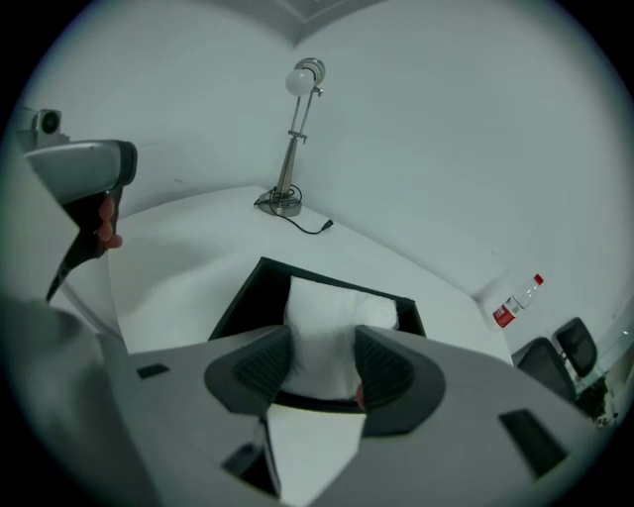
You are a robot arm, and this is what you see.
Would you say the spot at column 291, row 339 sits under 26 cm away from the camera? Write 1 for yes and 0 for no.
1
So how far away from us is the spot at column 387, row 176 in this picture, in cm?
Depth: 42.3 cm.
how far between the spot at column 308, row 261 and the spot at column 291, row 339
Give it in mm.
~230 mm
